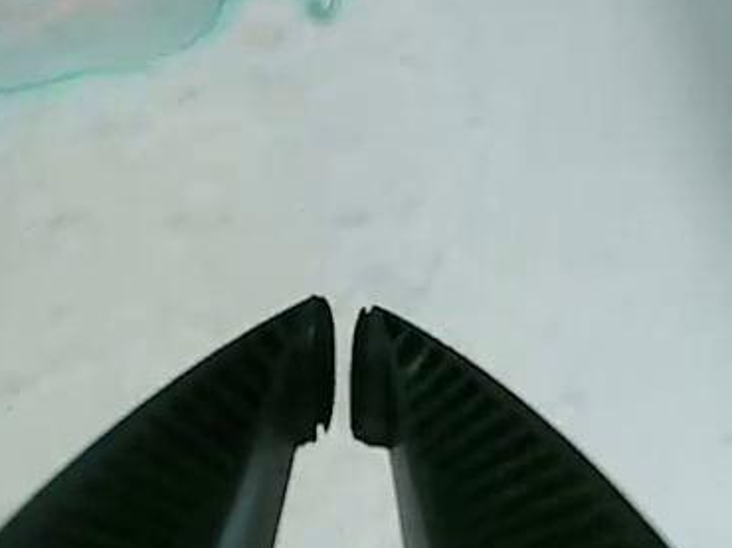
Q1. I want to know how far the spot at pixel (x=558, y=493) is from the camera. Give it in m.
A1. 0.100

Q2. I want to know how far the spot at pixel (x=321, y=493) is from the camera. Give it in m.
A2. 0.332

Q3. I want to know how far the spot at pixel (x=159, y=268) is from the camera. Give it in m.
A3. 0.301

